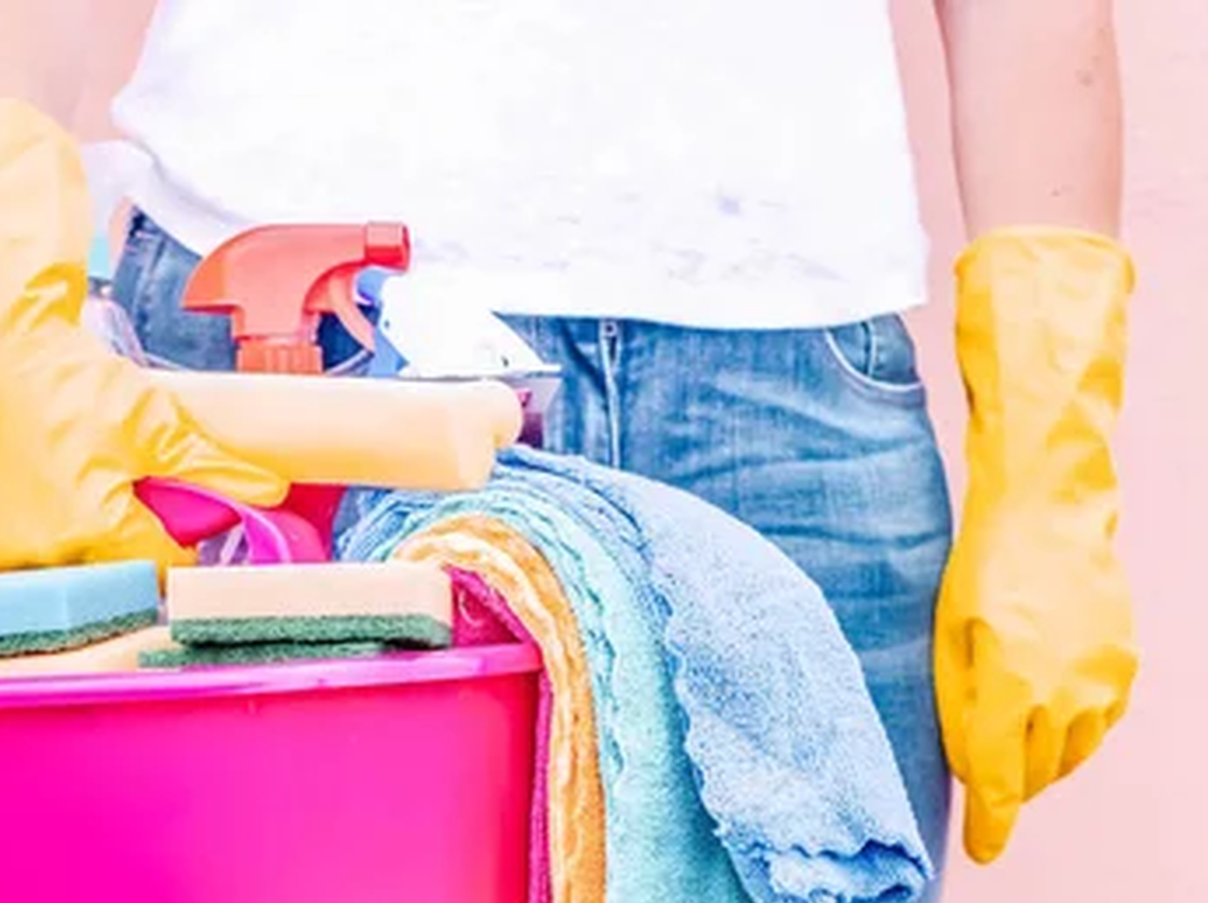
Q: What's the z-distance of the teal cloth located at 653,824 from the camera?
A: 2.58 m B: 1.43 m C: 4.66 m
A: B: 1.43 m
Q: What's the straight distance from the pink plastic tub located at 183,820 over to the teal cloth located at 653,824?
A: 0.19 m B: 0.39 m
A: A: 0.19 m
